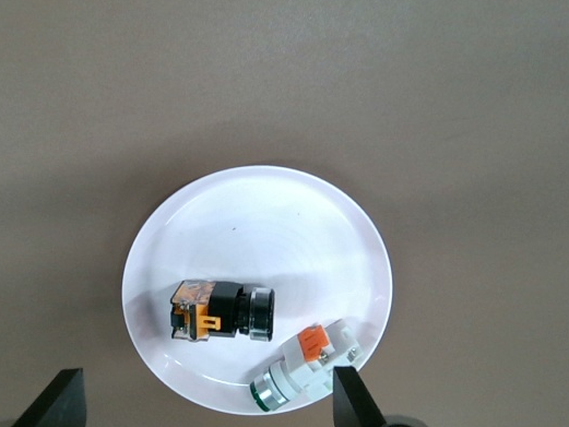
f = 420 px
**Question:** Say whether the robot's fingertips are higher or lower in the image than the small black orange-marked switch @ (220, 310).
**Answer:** lower

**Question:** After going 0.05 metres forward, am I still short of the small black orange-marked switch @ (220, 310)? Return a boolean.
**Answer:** true

